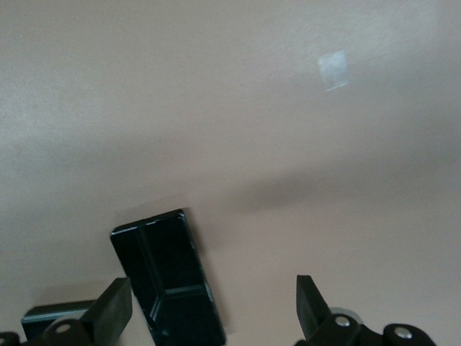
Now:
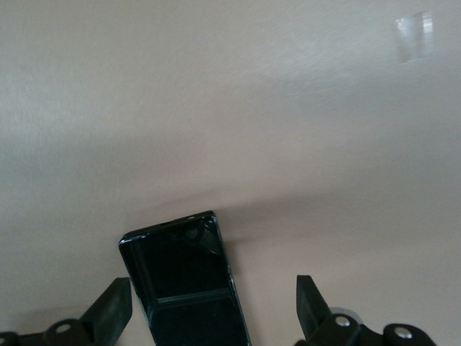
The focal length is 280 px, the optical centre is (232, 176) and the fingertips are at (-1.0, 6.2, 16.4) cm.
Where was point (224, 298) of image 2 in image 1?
[201, 294]
